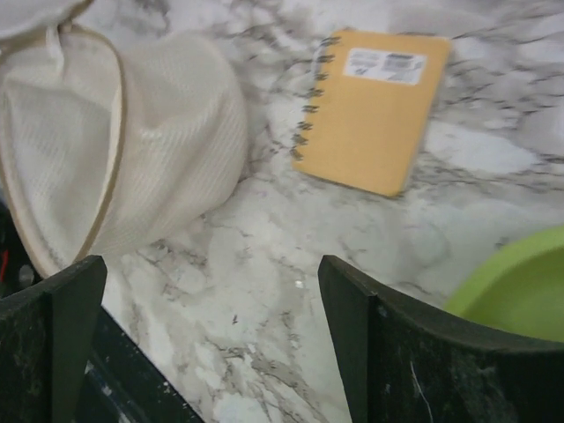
sideways move to the laundry bag near (x=116, y=123) (cm): 6 to the left
the laundry bag near (x=116, y=123) range from camera (cm): 25
